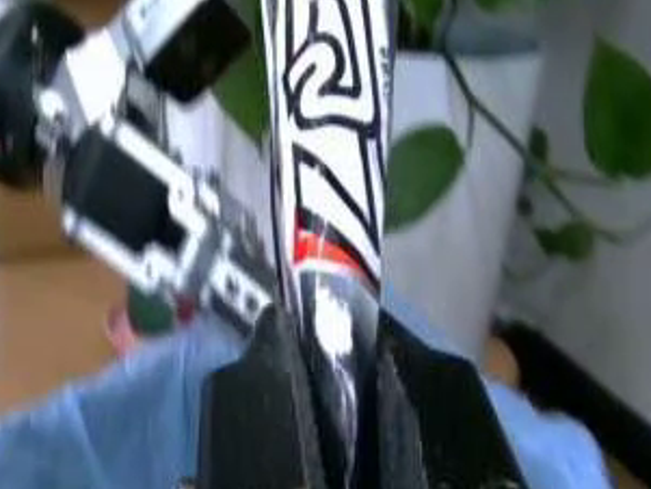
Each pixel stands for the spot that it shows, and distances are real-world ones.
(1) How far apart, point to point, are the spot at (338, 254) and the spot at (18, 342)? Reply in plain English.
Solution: From the spot at (338, 254) to the spot at (18, 342) it is 1042 mm.
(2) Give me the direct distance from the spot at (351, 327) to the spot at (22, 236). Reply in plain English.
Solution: The estimated distance from the spot at (22, 236) to the spot at (351, 327) is 1259 mm.
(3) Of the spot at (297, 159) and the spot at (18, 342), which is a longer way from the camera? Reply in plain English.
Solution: Out of the spot at (297, 159) and the spot at (18, 342), the one further from the camera is the spot at (18, 342).
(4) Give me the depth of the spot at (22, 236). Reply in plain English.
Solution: The spot at (22, 236) has a depth from the camera of 1256 mm.
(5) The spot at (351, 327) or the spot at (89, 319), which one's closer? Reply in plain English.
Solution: Out of the spot at (89, 319) and the spot at (351, 327), closest to the camera is the spot at (351, 327).
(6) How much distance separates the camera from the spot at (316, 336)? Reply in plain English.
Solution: The distance from the camera to the spot at (316, 336) is 131 mm.
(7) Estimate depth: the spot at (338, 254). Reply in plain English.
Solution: The spot at (338, 254) lies at roughly 134 mm from the camera.
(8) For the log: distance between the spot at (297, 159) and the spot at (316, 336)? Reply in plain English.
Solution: The segment joining the spot at (297, 159) and the spot at (316, 336) has a length of 26 mm.
